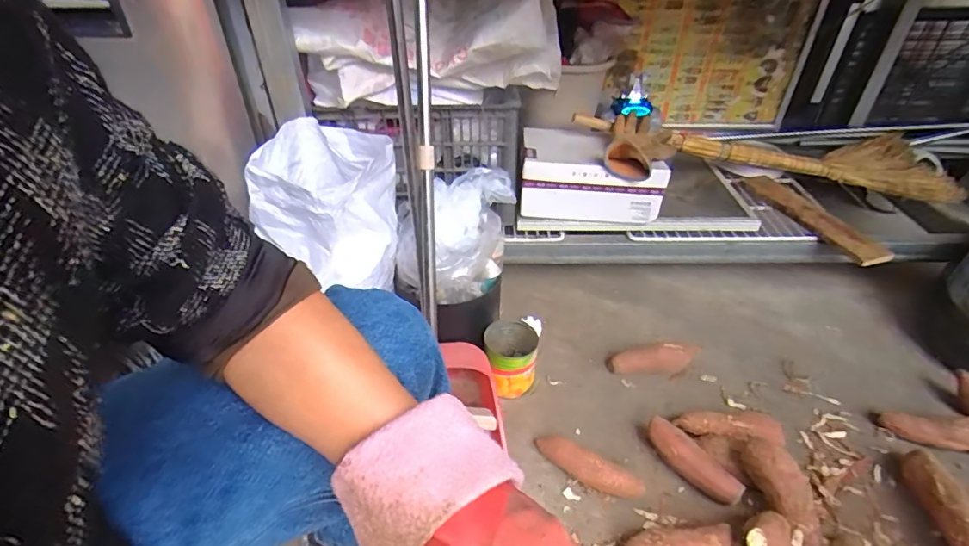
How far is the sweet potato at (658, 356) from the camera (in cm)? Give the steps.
Endpoints: (607, 357), (693, 359)
Physical size ≈ 17.2 cm
Size in the image = √((693 - 607)² + (359 - 357)²) = 86 px
Focal length ≈ 500 px
Depth = focal length · physical size / size in the image = 500 · 17.2 / 86 = 100.0 cm
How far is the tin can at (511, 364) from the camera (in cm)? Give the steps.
Endpoints: (511, 320), (511, 398)
Physical size ≈ 15.1 cm
Size in the image = 398 - 320 = 78 px
Depth = focal length · physical size / size in the image = 500 · 15.1 / 78 = 96.8 cm
